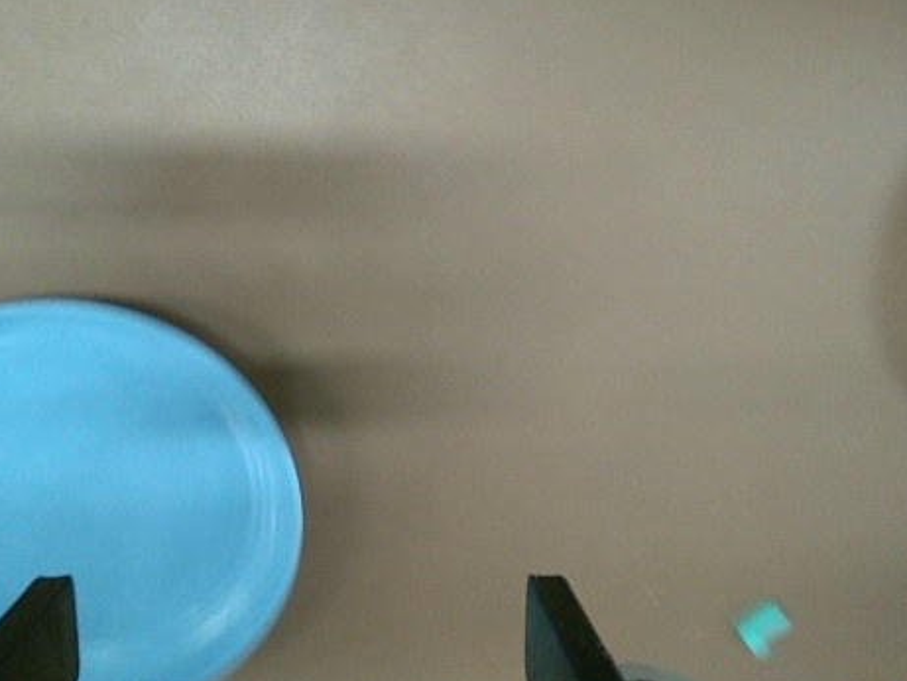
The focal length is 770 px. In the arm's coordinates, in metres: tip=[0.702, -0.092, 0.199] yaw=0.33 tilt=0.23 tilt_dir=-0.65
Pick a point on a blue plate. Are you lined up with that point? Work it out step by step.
Blue plate: pixel (28, 441)
Where the gripper would land: (274, 332)
Gap right in the image ≈ -0.108 m
Gap up in the image ≈ -0.041 m
Image right, in the arm's axes = (cos(yaw), sin(yaw)) = (cos(0.33), sin(0.33)) = (0.946, 0.324)
Image up, in the arm's axes = (-sin(yaw), cos(yaw)) = (-0.324, 0.946)
Move = gap right × image right + gap up × image up = -0.108 × (0.946, 0.324) + (-0.041) × (-0.324, 0.946) = (-0.089, -0.074) m
New position = tip + move = (0.702, -0.092) + (-0.089, -0.074) = (0.613, -0.166) m
Distance to move = √((-0.089)² + (-0.074)²) = 0.116 m
Lined up (within 0.02 m)? 0.116 ≥ 0.02, so no
